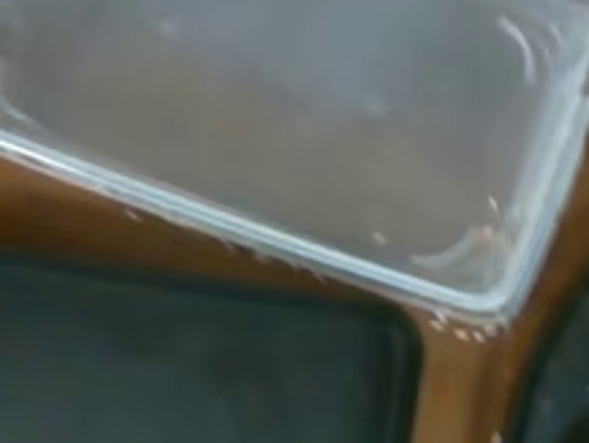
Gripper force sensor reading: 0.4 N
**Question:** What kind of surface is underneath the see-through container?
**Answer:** a brown, wood-like surface

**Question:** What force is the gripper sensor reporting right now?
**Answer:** 0.4 N

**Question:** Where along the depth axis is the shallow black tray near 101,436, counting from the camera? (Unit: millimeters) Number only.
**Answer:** 483

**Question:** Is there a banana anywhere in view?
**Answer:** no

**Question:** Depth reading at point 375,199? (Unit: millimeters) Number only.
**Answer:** 485

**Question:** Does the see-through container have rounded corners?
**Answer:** yes

